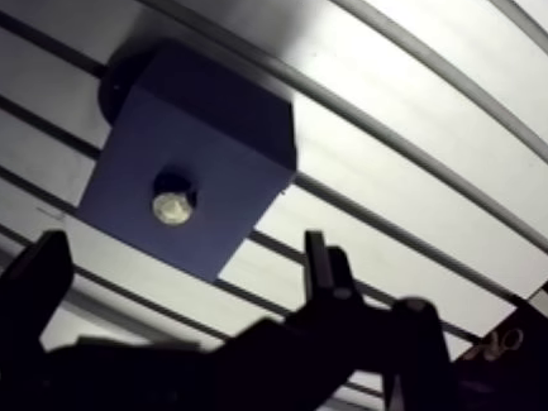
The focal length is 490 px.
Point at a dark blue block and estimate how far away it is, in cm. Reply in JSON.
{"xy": [203, 128], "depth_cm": 18.8}
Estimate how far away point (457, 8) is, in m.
0.222
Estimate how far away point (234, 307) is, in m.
0.343
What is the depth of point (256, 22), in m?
0.232
